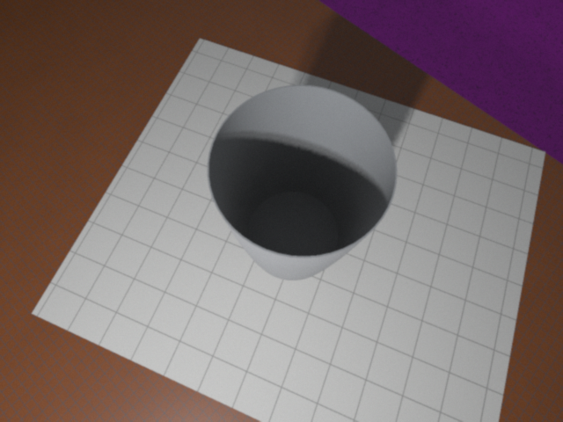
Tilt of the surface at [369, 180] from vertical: 1°
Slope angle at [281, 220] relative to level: 0°
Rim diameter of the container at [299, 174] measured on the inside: 0.117 meters
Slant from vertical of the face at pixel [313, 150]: 2°
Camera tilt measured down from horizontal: 72°
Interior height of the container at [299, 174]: 0.185 meters
